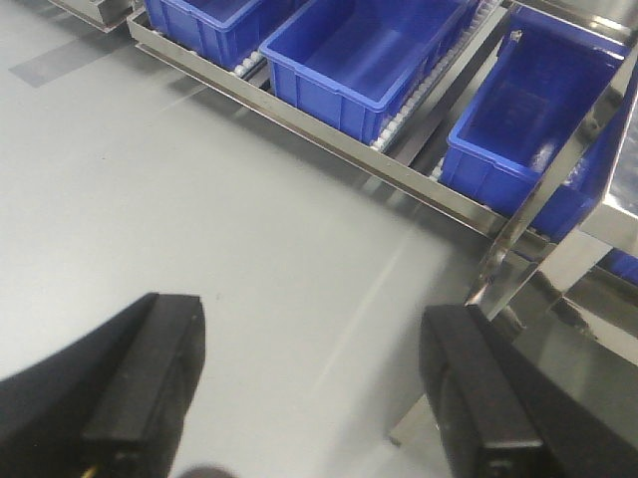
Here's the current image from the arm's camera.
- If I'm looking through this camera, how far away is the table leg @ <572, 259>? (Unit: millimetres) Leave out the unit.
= 472
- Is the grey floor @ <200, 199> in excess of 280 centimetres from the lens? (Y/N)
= N
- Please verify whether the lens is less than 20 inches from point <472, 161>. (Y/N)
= N
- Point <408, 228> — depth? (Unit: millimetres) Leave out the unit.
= 1348
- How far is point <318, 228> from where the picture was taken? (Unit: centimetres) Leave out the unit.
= 130.8
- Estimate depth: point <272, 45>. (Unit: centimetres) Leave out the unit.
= 117.9
